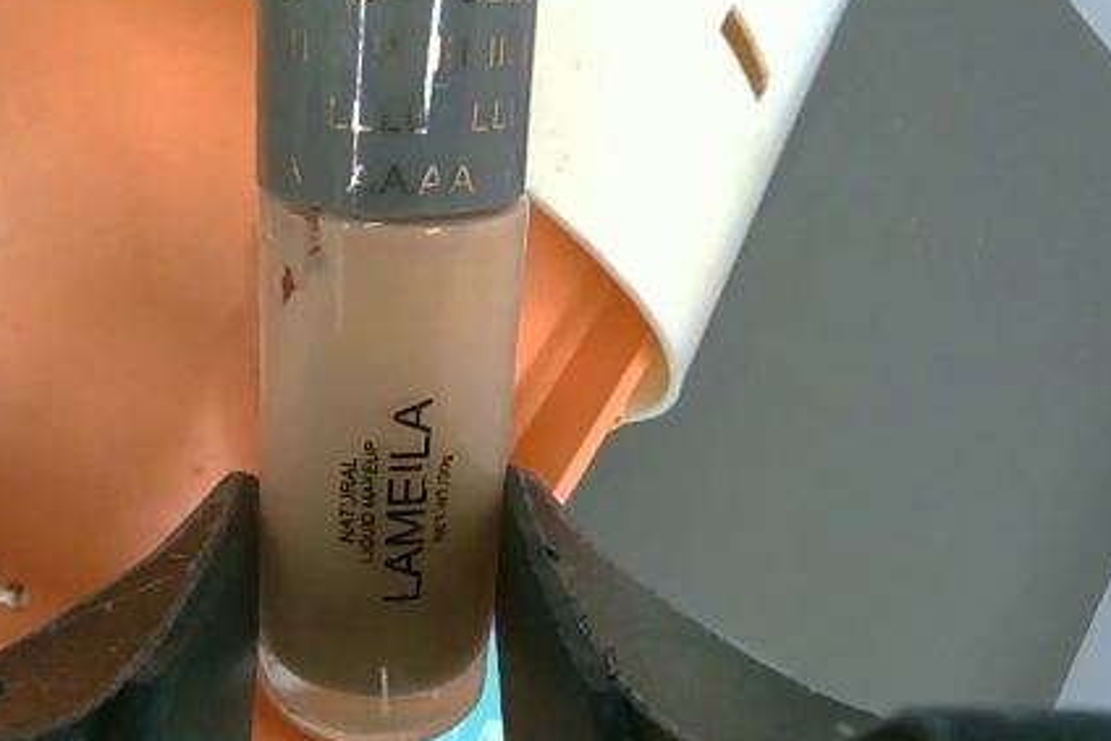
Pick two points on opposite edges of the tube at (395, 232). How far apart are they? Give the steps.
Actual span ≈ 3.1 cm
Opposite edges: (262, 231), (524, 234)
Span in the image = √((524 - 262)² + (234 - 231)²) = 262 px
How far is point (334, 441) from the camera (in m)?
0.121
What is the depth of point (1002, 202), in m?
0.573
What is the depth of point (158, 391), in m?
0.222
